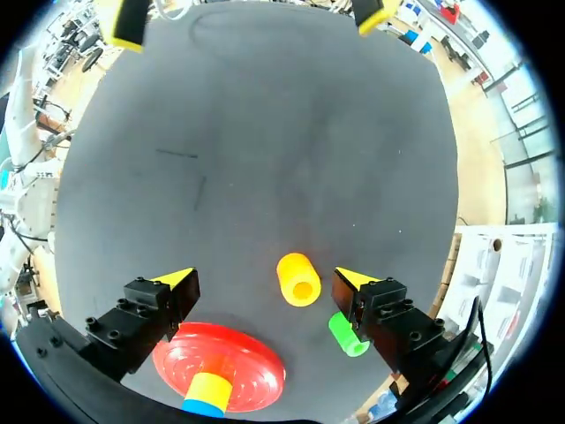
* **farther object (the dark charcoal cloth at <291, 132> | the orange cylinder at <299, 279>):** dark charcoal cloth
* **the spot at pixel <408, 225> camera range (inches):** 6.5
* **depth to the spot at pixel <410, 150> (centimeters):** 16.8
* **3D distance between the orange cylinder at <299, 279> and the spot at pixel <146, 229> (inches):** 6.6
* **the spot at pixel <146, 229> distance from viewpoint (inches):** 6.7
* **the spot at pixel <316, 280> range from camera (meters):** 0.117
